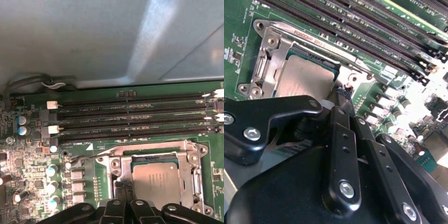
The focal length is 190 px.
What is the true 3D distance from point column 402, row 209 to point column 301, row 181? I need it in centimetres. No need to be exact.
4cm
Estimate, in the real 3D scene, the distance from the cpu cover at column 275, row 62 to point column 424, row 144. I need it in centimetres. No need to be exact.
17cm
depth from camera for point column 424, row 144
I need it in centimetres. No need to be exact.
20cm
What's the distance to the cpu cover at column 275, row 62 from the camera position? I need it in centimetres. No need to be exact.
14cm
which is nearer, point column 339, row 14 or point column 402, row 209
point column 402, row 209
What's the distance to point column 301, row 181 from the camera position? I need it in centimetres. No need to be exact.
7cm
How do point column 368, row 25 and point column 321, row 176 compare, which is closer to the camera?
point column 321, row 176
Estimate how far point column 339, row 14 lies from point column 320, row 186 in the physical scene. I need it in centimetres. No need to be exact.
11cm
